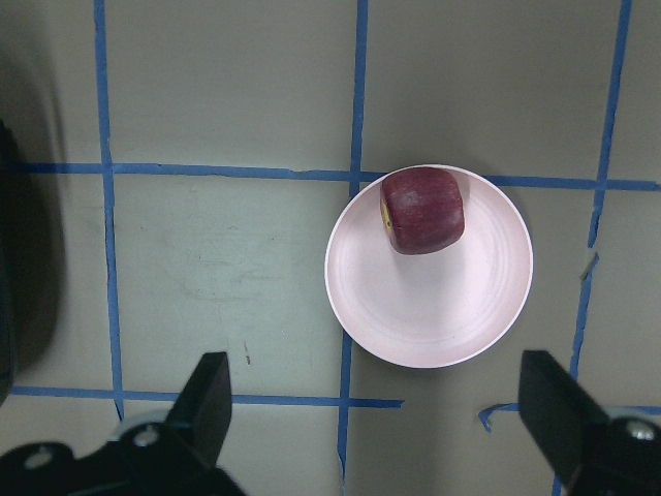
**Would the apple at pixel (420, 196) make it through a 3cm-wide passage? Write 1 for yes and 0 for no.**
0

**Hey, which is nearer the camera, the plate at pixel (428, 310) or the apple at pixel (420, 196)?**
apple

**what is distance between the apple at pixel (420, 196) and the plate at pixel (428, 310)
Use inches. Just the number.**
5.7

